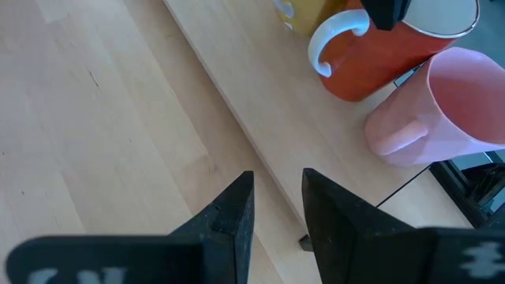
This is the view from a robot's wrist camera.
the pink mug side-to-side offset - Right 12.9 centimeters.
the pink mug camera range - 19.1 centimeters.
